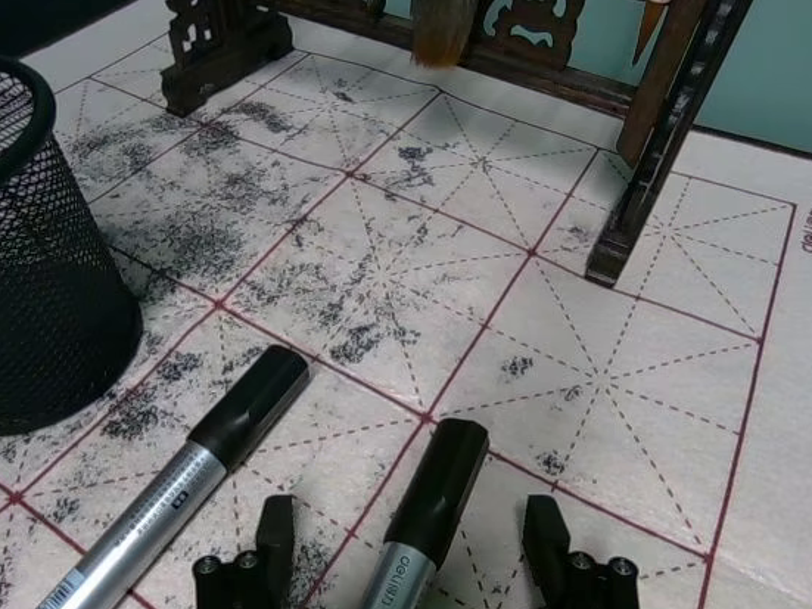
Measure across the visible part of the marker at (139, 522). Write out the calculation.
Real size ~ 1.7 cm
Edges: (125, 510), (166, 546)
Size in the image = sqrt((166 - 125)**2 + (546 - 510)**2) = 55 px
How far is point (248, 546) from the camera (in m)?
0.183
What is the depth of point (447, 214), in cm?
28.1
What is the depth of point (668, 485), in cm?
19.5
